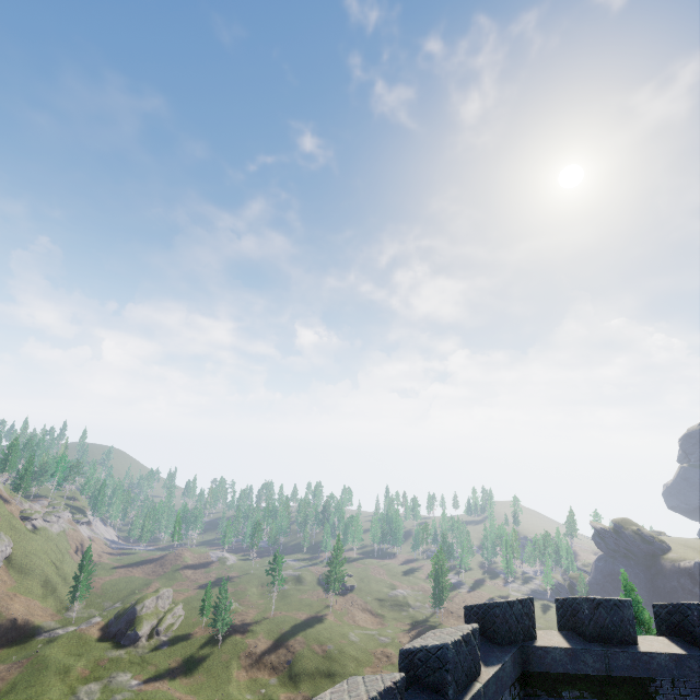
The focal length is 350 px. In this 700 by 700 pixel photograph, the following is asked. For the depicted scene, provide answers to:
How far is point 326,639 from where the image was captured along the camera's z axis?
6538 centimetres

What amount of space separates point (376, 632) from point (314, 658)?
15.6m

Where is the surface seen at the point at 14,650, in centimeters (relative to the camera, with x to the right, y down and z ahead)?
(-5391, 4828, 5628)

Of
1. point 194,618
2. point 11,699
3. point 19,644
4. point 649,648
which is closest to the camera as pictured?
point 649,648

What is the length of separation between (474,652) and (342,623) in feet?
274

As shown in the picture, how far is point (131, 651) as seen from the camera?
57.6 m

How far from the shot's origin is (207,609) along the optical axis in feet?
216

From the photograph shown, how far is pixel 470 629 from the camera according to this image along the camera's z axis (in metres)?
7.56

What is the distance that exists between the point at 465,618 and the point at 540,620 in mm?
94813

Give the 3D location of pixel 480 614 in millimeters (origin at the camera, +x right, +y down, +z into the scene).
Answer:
(3492, 7058, 9352)

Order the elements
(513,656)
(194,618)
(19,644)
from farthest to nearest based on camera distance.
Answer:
(194,618), (19,644), (513,656)

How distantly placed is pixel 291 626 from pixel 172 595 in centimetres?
2726

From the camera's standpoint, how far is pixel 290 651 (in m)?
62.2

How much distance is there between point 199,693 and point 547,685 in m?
65.3

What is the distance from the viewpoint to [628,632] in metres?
9.29

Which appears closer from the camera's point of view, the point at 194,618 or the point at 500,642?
the point at 500,642

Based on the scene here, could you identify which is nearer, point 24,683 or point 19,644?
point 24,683

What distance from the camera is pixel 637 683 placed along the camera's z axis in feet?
28.6

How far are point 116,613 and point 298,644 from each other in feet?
112

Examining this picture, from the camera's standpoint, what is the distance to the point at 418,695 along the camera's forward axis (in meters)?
6.76

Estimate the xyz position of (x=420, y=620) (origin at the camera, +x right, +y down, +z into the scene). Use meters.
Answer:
(15.58, 59.80, 77.31)

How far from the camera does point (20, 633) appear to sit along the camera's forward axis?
59438mm

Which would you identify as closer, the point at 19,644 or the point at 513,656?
the point at 513,656
